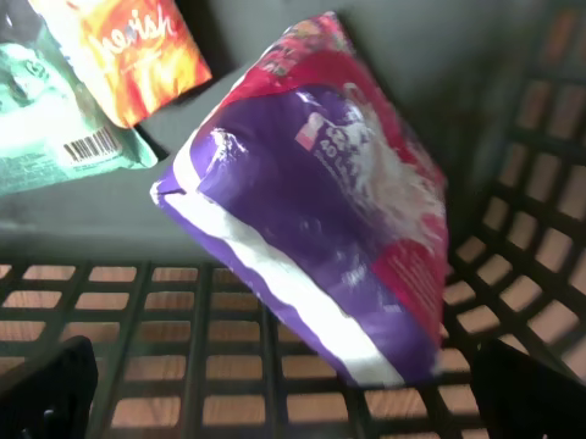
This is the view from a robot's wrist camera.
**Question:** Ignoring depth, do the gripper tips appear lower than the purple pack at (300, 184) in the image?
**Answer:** yes

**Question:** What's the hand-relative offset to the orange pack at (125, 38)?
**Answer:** left: 65 millimeters, up: 68 millimeters, forward: 110 millimeters

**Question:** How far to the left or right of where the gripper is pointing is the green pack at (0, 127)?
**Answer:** left: 133 millimeters

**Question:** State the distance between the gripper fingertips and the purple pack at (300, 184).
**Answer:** 58 millimeters

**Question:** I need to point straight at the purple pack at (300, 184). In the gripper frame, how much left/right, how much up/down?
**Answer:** right: 7 millimeters, up: 25 millimeters

